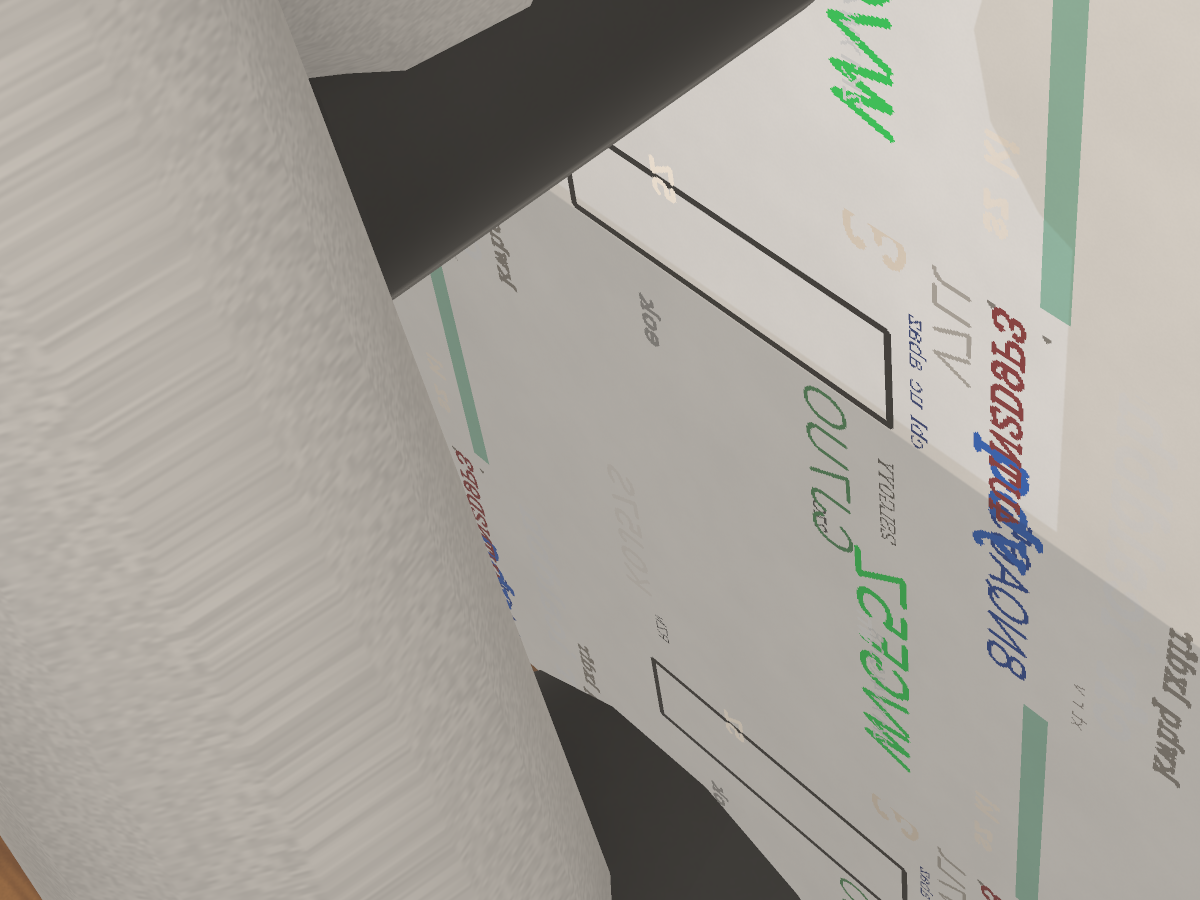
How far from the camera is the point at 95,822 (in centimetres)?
24.4

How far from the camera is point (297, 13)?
25.2cm

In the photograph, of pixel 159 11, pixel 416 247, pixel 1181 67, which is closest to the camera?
pixel 159 11

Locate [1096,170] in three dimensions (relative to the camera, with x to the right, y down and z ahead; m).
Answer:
(0.130, -0.073, 0.601)

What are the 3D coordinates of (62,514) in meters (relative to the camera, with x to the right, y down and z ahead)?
(-0.050, 0.006, 0.213)

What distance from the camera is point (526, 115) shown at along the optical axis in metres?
0.30

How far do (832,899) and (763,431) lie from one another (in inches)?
12.91

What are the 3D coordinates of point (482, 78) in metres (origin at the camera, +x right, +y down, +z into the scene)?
(-0.015, -0.047, 0.293)

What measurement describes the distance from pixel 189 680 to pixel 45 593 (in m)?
0.02

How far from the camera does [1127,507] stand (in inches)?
26.97

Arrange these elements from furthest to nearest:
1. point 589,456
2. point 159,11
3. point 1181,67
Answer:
point 589,456 → point 1181,67 → point 159,11

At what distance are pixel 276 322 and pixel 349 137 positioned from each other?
0.233 ft

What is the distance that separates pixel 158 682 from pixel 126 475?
0.088 ft

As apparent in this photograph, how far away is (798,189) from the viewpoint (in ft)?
2.37

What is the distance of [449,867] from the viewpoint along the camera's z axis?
0.26 meters

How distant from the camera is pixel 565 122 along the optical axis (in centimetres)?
30.9

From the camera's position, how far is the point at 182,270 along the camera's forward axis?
20.5 centimetres

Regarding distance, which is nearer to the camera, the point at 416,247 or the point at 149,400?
the point at 149,400

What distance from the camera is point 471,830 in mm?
264

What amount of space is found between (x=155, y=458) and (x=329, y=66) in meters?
0.08

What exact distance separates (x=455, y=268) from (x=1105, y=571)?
1.196 feet

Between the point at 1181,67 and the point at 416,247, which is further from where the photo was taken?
the point at 1181,67
